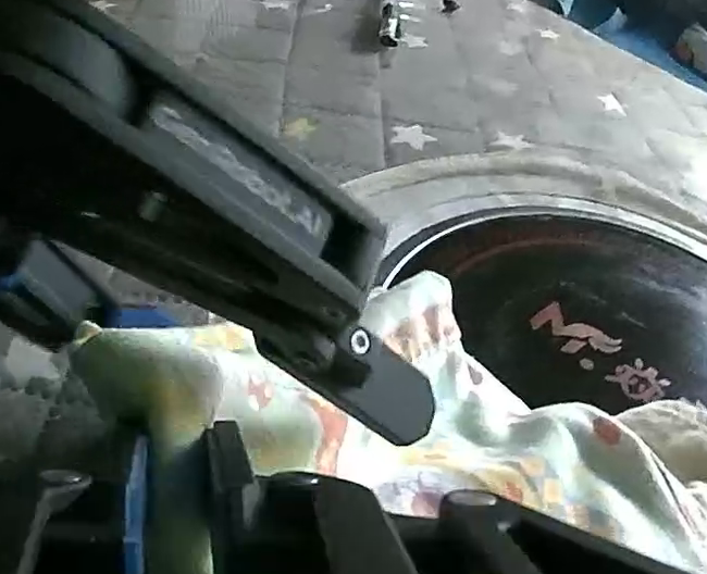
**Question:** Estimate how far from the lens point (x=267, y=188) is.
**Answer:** approx. 13.8cm

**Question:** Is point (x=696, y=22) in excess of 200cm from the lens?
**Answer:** no

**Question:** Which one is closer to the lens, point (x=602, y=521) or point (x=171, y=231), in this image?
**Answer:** point (x=171, y=231)

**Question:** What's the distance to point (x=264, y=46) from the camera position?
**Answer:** approx. 47.5cm

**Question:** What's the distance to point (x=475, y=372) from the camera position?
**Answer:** approx. 25.4cm

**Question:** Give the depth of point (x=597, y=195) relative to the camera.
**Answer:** approx. 40.6cm

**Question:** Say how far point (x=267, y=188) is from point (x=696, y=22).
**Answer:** approx. 176.4cm

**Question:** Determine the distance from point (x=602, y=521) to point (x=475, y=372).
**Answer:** approx. 7.1cm

